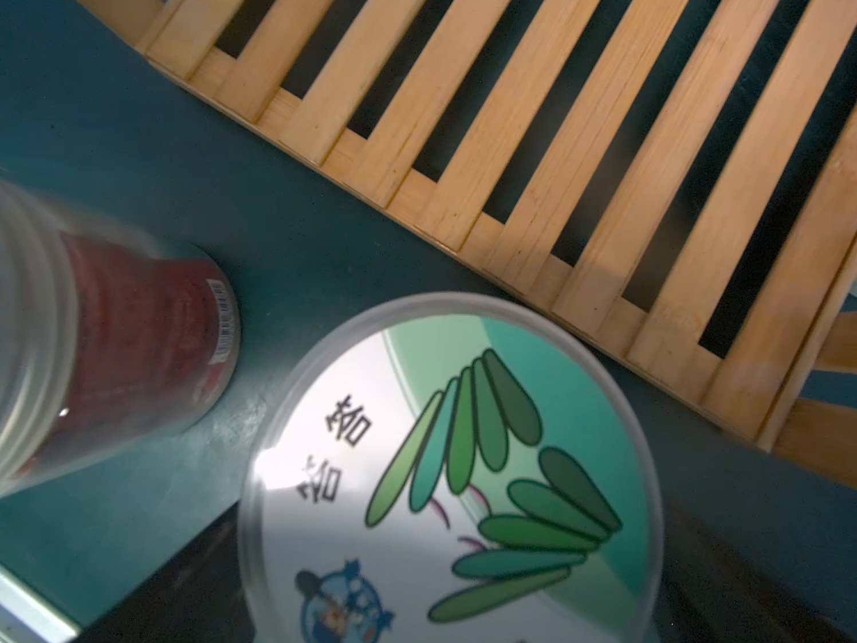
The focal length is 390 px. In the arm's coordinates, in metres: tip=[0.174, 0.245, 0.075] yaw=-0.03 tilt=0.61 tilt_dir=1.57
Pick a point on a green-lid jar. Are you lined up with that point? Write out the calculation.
Green-lid jar: pixel (453, 487)
Spot straight below the gripper: (451, 519)
Gap right in the image: about 0.001 m
Gap up in the image: about 0.015 m
Image right, in the arm's axes = (cos(yaw), sin(yaw)) = (cos(-0.03), sin(-0.03)) = (1.000, -0.030)
Image up, in the arm's axes = (-sin(yaw), cos(yaw)) = (0.030, 1.000)
Move = gap right * image right + gap up * image up = 0.001 * (1.000, -0.030) + 0.015 * (0.030, 1.000) = (0.001, 0.015) m
New position = tip + move = (0.174, 0.245) + (0.001, 0.015) = (0.175, 0.260) m
Length of the move = sqrt(0.001^2 + 0.015^2) = 0.015 m
Lined up (within 0.02 m)? 0.015 < 0.02, so yes
